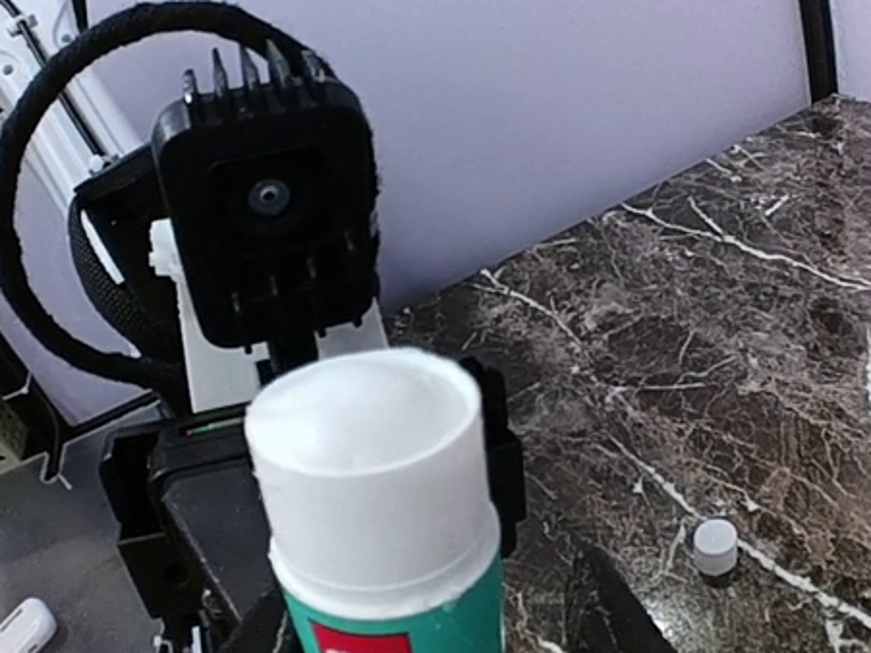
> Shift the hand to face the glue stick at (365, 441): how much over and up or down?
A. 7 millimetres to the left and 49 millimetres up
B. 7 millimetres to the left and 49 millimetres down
A. 7 millimetres to the left and 49 millimetres up
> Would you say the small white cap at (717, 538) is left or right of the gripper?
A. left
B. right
B. right
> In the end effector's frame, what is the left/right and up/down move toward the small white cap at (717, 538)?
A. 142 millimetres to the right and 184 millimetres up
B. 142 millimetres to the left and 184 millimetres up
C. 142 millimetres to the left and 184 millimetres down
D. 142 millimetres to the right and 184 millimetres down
D. 142 millimetres to the right and 184 millimetres down
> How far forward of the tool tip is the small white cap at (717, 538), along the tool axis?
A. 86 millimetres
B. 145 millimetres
B. 145 millimetres
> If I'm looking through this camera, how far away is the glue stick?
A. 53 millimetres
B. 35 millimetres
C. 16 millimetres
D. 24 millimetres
A. 53 millimetres
